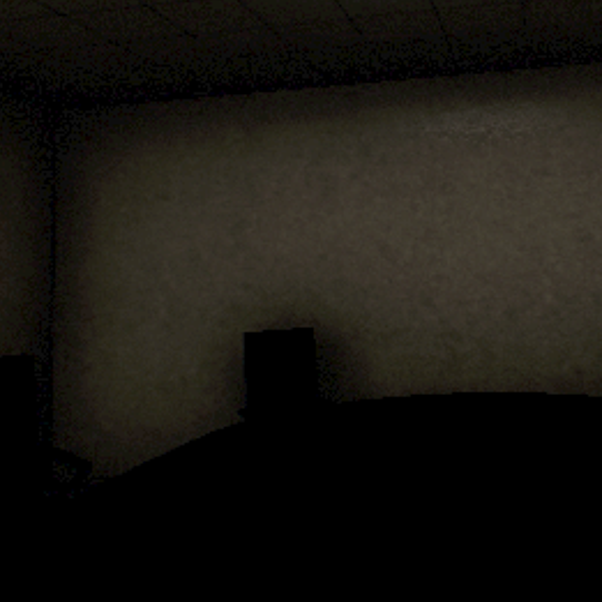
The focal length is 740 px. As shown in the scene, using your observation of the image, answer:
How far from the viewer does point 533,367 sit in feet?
17.1

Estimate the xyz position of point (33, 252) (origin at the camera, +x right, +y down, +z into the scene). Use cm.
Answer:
(-204, -43, 619)

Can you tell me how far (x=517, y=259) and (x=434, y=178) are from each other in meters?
0.86

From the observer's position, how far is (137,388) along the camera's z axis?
20.4 feet

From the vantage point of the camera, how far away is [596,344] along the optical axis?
508 centimetres

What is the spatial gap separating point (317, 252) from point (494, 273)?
1.37m

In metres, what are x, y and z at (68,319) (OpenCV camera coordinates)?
(-1.82, 0.10, 6.40)

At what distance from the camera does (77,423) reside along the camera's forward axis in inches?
252

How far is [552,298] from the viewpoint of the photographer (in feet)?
16.9

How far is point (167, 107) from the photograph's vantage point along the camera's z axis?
20.0 ft

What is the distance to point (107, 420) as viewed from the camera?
6313 millimetres

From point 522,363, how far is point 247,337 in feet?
6.42

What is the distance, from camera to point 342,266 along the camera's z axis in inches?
223

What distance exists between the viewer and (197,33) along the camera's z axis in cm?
443

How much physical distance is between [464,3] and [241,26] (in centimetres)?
133

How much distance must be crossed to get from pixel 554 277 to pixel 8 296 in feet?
13.3

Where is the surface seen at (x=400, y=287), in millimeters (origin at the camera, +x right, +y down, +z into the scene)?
(763, -120, 5518)

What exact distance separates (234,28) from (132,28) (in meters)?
0.58
